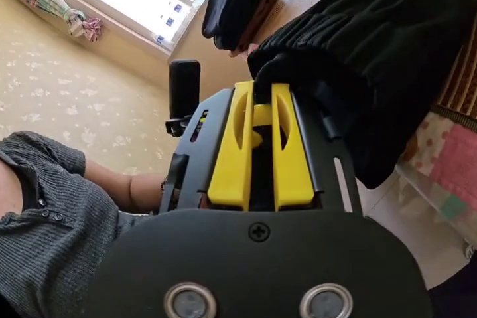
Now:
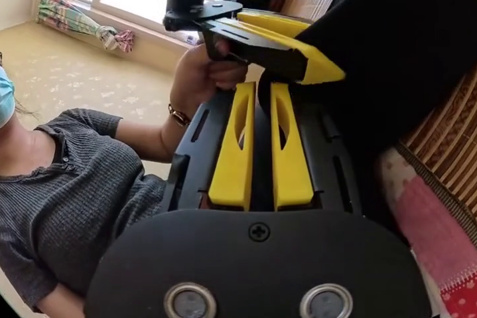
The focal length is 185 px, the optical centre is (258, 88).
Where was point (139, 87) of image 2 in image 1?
[100, 81]
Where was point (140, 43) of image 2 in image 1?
[107, 34]
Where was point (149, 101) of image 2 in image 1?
[108, 97]
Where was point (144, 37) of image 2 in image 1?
[113, 29]
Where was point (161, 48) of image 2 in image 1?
[128, 43]
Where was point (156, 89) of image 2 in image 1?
[116, 86]
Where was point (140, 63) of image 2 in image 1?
[102, 56]
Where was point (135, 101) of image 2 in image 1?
[94, 94]
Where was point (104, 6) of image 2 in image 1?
out of view
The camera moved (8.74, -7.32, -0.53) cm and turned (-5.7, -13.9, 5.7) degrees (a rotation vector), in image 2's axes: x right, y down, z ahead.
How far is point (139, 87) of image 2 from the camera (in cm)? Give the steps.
Match in image 1: (100, 81)
Lens distortion: too large to triangulate
Estimated depth ≈ 147.2 cm
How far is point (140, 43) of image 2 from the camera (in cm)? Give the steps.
Match in image 1: (107, 34)
Lens distortion: too large to triangulate
Estimated depth ≈ 172.1 cm
